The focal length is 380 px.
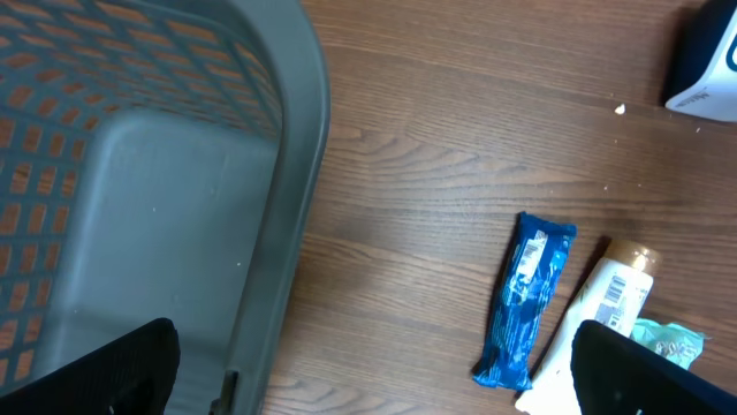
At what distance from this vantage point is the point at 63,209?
0.376m

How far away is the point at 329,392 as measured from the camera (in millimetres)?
413

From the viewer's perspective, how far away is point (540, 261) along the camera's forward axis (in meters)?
0.382

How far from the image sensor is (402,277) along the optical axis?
41.3 centimetres

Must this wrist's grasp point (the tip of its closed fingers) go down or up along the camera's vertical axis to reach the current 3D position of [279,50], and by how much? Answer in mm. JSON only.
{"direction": "up", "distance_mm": 90}

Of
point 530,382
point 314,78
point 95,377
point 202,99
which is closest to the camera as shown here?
point 95,377

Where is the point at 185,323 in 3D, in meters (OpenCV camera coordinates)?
(-0.203, 0.126, 0.410)

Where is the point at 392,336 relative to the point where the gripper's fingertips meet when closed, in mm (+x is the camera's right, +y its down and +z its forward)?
(25, 107, 318)

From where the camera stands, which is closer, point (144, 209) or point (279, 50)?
point (279, 50)

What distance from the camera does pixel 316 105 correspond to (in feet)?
0.431

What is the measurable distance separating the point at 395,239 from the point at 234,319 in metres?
0.198

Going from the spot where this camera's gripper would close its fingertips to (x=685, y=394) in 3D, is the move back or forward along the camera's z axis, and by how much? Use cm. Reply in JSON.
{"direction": "back", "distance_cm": 3.5}

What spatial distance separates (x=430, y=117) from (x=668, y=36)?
0.923ft

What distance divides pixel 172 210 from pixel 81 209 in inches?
3.72

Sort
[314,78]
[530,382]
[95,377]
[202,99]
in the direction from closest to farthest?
[95,377] < [314,78] < [202,99] < [530,382]

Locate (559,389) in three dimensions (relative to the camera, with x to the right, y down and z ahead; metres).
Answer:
(0.199, 0.190, 0.391)

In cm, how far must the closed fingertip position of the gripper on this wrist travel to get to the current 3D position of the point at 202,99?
29.5

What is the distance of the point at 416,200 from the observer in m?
0.414

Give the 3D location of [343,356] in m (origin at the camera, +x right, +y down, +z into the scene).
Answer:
(-0.029, 0.164, 0.413)

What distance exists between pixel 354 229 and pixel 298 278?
81 mm

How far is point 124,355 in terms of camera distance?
0.248 ft

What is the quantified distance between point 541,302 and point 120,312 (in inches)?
17.84

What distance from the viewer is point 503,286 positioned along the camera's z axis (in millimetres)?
392

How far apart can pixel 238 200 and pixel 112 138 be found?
15.4cm

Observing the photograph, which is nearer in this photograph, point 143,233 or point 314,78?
point 314,78

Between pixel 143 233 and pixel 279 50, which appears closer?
pixel 279 50

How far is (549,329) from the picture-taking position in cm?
41.2
